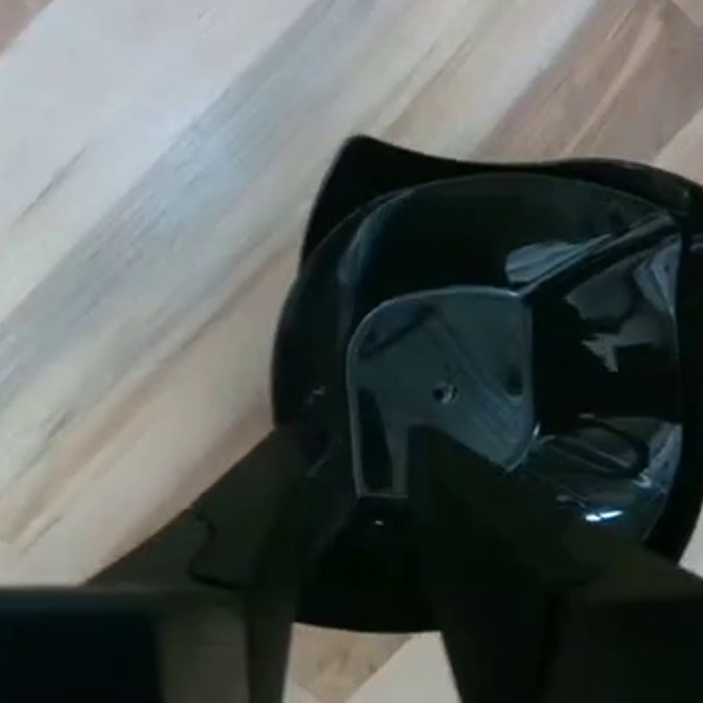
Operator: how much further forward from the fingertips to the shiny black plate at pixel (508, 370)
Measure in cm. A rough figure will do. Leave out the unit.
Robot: 1
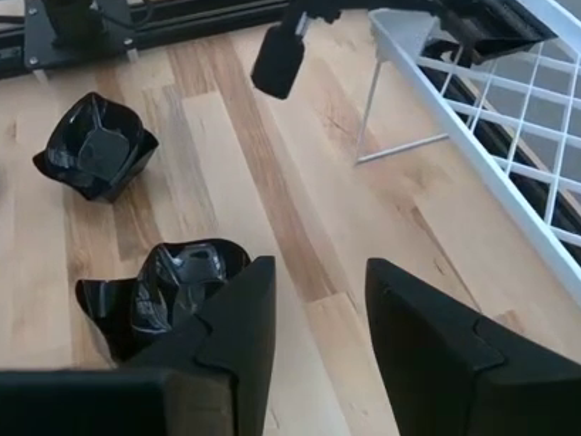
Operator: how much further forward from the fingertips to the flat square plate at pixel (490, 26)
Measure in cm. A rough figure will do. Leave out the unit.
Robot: 24
